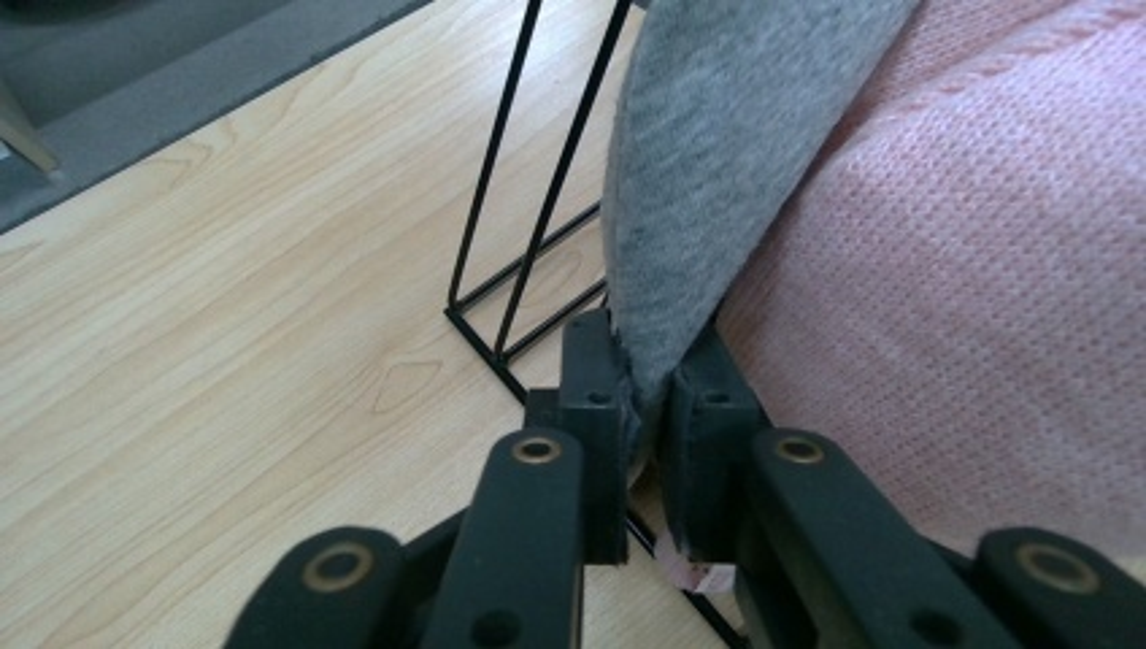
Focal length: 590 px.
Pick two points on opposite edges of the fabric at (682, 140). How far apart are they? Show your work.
Actual size ≈ 2.5 cm
Endpoints: (621, 100), (779, 204)
Size in the image = sqrt((779 - 621)^2 + (204 - 100)^2) = 189 px
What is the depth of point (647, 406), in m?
0.09
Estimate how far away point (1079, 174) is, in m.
0.07
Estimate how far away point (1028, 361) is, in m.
0.07
